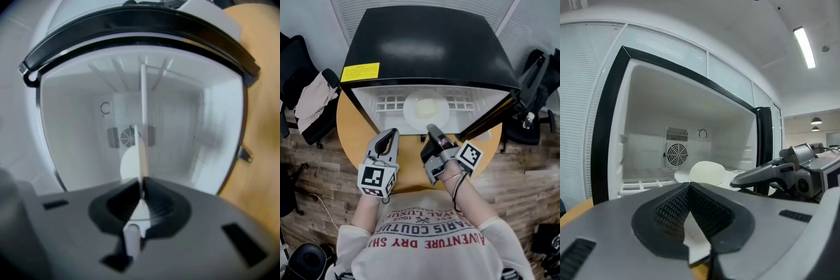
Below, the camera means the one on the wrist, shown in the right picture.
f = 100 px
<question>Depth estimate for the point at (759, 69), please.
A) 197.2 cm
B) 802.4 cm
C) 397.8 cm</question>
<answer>A</answer>
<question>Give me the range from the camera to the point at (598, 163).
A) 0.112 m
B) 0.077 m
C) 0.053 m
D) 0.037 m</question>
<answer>B</answer>
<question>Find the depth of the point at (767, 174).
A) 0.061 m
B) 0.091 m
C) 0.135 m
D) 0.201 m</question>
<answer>C</answer>
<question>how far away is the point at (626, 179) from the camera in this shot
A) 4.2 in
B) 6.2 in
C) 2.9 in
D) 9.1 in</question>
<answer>B</answer>
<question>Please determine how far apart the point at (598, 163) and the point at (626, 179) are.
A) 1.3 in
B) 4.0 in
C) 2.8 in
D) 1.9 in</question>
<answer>B</answer>
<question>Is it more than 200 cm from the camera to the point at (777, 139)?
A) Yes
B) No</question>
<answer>A</answer>
